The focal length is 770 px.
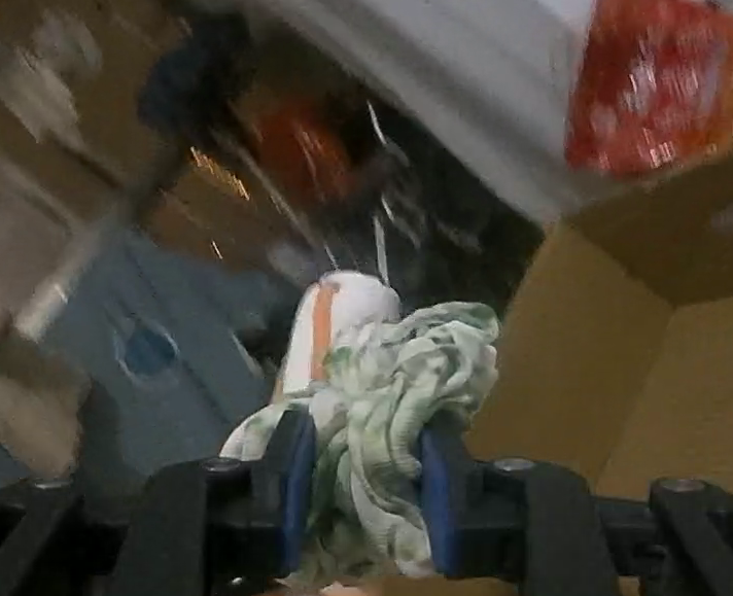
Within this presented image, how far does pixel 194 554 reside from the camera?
0.077m

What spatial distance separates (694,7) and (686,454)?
1.528 metres

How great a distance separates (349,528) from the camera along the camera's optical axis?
0.429 feet

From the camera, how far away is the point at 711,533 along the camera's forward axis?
0.078m

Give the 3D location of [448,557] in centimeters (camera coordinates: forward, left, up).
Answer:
(9.5, -1.1, -3.3)

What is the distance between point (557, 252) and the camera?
570 mm

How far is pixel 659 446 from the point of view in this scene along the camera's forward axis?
499 mm

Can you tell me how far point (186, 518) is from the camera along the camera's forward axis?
0.278ft

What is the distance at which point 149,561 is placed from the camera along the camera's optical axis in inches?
2.96

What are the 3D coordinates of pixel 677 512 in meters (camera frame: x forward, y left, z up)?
(0.084, -0.037, -0.026)

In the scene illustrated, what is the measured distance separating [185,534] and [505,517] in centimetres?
4.1

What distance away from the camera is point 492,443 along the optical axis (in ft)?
1.724

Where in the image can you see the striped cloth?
(340,312)
